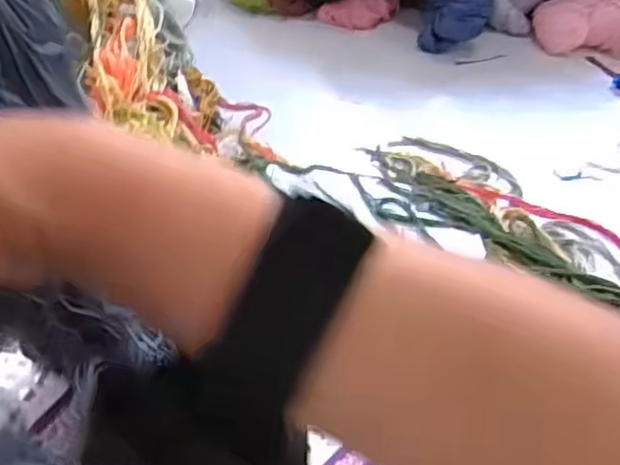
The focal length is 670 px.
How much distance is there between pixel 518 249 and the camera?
0.590 m

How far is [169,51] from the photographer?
2.511 ft

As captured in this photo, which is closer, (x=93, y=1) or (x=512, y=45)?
(x=93, y=1)

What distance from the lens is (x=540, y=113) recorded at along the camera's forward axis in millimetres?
821

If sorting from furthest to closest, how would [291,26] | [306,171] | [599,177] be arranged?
[291,26] > [599,177] > [306,171]

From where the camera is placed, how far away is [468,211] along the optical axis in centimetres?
61.7

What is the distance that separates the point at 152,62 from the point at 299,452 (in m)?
0.598

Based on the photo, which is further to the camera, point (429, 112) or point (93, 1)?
point (429, 112)

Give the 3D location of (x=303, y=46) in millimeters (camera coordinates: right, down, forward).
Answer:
(-9, -249, 906)

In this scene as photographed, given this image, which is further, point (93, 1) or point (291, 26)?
point (291, 26)

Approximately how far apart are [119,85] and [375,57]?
35.3 centimetres

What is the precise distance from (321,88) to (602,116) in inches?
12.91

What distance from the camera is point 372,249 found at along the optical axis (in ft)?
0.497

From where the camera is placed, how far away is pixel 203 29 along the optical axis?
90.4 cm

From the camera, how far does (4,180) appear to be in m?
0.148

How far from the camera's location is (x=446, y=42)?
0.889 metres

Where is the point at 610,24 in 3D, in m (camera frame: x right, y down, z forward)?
(0.375, -0.262, 0.878)

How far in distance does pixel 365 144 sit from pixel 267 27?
0.287 m

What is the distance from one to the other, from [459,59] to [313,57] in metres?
0.187

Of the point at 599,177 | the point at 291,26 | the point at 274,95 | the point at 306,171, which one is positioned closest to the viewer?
the point at 306,171

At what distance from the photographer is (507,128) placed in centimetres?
81.2

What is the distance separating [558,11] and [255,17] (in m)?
0.399

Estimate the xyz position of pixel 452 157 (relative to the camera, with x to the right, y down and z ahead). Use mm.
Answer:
(150, -80, 729)
